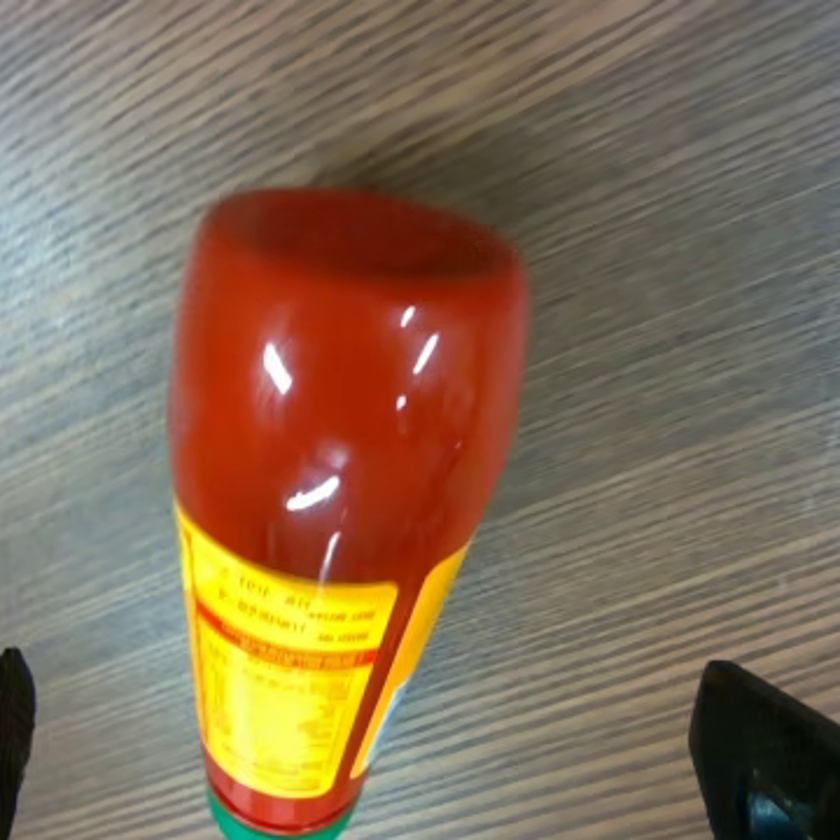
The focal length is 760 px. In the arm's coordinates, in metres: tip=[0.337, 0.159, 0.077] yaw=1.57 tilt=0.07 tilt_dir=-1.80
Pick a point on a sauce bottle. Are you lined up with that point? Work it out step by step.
Sauce bottle: at (355, 299)
Spot straight below the gripper: (372, 574)
Gap right in the image ≈ -0.002 m
Gap up in the image ≈ 0.043 m
Image right, in the arm's axes = (cos(yaw), sin(yaw)) = (cos(1.57), sin(1.57)) = (0.001, 1.000)
Image up, in the arm's axes = (-sin(yaw), cos(yaw)) = (-1.000, 0.001)
Move = gap right × image right + gap up × image up = -0.002 × (0.001, 1.000) + 0.043 × (-1.000, 0.001) = (-0.043, -0.002) m
New position = tip + move = (0.337, 0.159) + (-0.043, -0.002) = (0.294, 0.157) m
Distance to move = √((-0.043)² + (-0.002)²) = 0.043 m
Lined up (within 0.02 m)? 0.043 ≥ 0.02, so no
